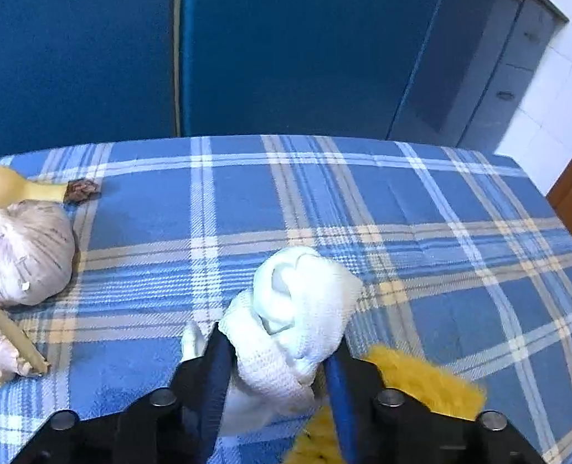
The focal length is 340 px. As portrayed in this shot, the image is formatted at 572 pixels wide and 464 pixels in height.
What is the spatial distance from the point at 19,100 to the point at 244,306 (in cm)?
37.8

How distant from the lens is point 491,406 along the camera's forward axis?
0.125 meters

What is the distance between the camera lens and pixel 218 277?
0.499 feet

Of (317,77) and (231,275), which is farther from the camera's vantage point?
(317,77)

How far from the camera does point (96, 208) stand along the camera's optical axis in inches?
6.61

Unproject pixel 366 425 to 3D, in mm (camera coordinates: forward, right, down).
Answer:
(70, 19, 45)

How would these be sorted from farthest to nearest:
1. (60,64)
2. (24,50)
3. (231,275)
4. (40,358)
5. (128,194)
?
(60,64), (24,50), (128,194), (231,275), (40,358)

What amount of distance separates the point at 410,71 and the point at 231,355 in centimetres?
67.6

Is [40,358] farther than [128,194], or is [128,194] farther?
[128,194]

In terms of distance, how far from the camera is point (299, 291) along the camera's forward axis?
0.098m

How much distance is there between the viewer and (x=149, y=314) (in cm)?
13.5

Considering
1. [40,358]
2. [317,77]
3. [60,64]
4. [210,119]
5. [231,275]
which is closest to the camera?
[40,358]

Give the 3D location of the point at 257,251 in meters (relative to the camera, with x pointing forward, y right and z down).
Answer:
(0.164, -0.014, 0.009)

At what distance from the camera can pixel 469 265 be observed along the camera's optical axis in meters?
0.180

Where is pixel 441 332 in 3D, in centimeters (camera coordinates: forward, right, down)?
(14.8, 7.5, 4.8)

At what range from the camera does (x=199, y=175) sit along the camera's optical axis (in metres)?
0.193

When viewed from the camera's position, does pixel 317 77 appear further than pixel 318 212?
Yes

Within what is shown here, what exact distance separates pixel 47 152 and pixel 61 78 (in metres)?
0.176

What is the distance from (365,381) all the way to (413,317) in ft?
0.253

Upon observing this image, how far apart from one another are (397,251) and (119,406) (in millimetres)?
154

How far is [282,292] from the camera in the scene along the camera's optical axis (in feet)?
0.337

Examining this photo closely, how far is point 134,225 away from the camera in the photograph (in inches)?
6.45

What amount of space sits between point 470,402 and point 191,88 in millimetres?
439
